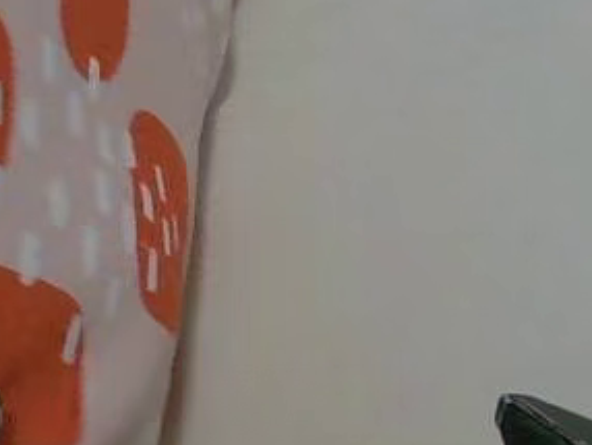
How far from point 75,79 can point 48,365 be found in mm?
60

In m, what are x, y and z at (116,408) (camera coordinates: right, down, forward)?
(-0.030, 0.031, 0.137)

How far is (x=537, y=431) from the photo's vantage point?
117mm

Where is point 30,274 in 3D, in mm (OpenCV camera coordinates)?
(-43, 8, 132)

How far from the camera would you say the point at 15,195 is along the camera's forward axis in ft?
0.438

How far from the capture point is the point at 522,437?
0.162 metres

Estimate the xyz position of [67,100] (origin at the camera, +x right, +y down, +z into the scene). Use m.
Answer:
(-0.044, -0.023, 0.158)

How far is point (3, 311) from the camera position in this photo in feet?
0.405

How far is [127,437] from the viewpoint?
134 millimetres

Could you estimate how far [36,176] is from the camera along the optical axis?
14.1cm

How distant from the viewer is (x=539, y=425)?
4.62 inches

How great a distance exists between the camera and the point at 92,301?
5.88 inches

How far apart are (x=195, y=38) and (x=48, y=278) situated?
9.2 centimetres

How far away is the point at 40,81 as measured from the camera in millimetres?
147
